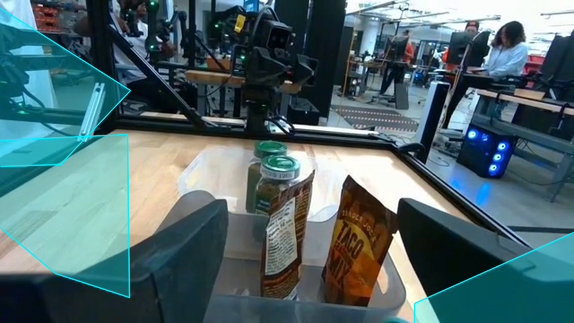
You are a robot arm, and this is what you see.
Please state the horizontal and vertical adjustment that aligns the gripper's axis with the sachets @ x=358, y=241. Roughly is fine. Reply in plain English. The offset is 5 centimetres right and 10 centimetres down.
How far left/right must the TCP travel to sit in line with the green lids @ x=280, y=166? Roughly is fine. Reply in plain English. That's 2 centimetres left.
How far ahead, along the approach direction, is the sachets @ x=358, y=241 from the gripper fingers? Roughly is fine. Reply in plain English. 12 centimetres more.
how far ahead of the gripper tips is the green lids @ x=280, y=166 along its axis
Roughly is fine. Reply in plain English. Looks like 21 centimetres.
